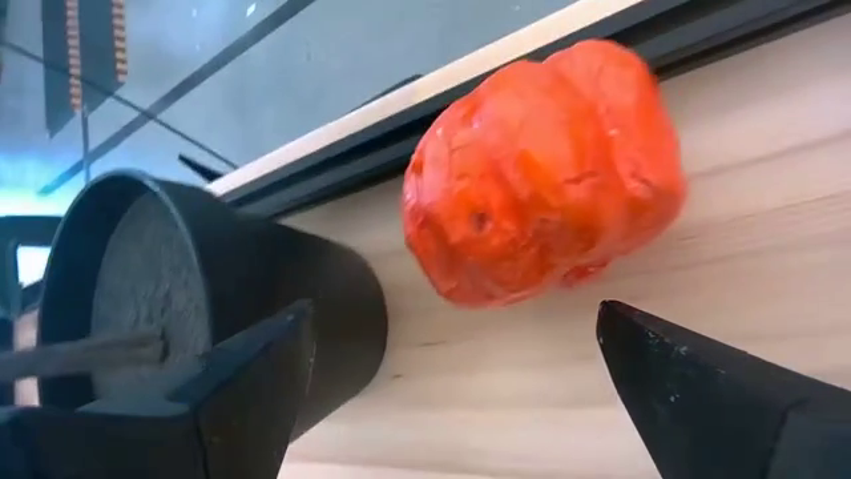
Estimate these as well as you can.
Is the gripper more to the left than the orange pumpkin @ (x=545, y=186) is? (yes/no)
yes
